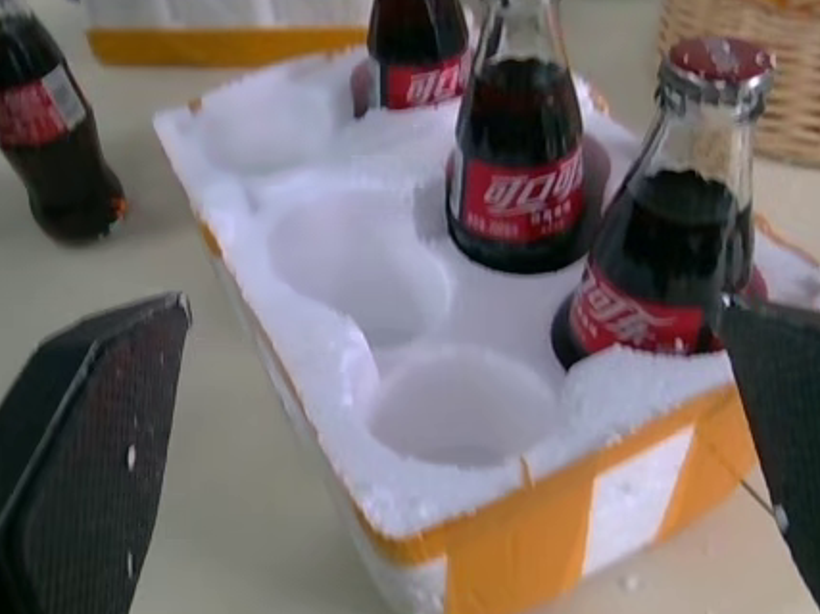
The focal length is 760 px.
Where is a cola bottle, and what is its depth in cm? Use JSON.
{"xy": [673, 240], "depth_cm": 22.0}
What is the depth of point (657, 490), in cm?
25.0
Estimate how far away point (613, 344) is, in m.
0.25
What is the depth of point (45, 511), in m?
0.06
